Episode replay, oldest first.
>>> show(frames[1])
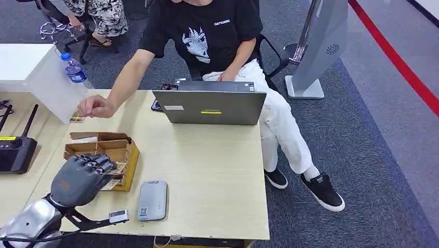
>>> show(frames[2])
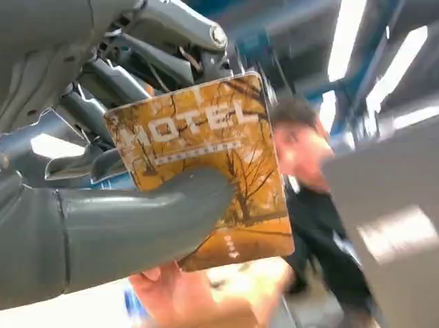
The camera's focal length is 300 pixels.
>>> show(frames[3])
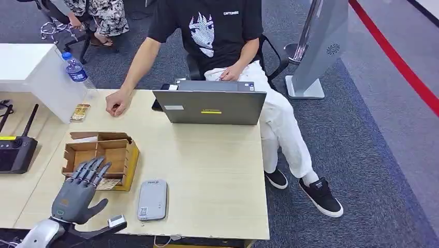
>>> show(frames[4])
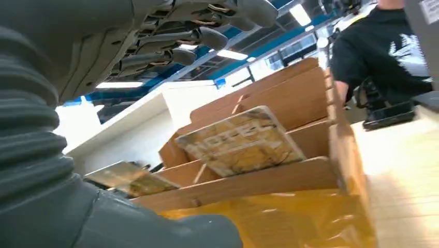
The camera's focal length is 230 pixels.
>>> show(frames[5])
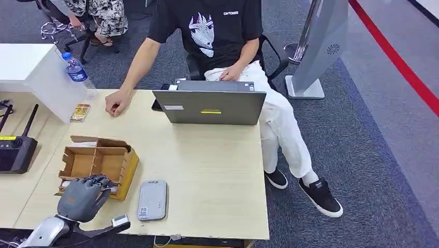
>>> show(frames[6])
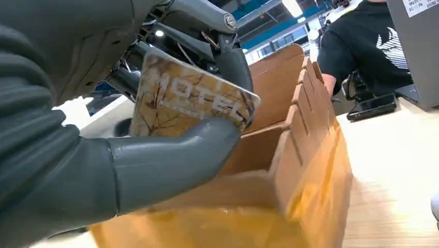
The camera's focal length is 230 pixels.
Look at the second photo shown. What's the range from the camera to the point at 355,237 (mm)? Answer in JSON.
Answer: {"result_mm": 344}
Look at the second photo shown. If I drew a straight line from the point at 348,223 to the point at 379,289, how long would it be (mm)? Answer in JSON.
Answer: {"result_mm": 79}
